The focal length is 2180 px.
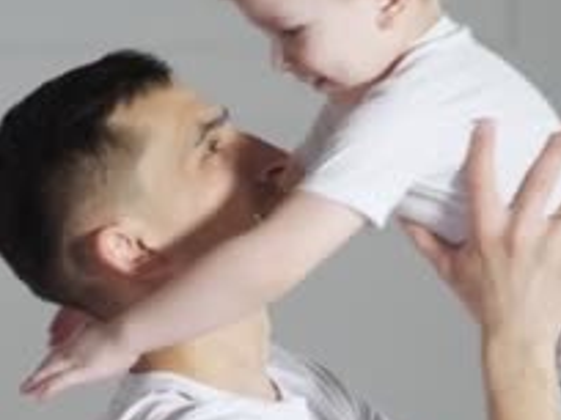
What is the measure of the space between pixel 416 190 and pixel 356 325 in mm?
2133

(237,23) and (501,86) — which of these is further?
(237,23)

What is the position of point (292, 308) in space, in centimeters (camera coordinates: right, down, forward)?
(2, 17, 368)

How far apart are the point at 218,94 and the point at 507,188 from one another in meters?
2.10

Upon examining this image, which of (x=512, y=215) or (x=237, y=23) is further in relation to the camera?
(x=237, y=23)

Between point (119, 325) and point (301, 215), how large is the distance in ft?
0.48

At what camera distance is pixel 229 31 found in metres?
3.66

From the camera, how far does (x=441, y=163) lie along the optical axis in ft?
5.05

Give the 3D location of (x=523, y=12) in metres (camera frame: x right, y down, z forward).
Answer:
(0.40, -0.33, 3.60)

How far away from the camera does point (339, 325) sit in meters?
3.69

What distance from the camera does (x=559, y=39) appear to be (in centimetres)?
360

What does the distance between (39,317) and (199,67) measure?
1.69 ft

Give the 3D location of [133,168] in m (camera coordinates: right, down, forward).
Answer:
(-0.09, -0.03, 1.41)

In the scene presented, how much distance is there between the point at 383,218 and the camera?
150 cm

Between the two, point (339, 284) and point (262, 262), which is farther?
point (339, 284)

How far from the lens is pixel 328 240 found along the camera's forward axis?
1.47m

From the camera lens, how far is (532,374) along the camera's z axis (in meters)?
1.38

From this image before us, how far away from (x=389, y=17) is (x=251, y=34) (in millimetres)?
2091

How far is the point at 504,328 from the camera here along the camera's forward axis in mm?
1397

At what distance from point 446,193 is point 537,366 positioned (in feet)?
0.69

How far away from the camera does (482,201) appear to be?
1452 millimetres
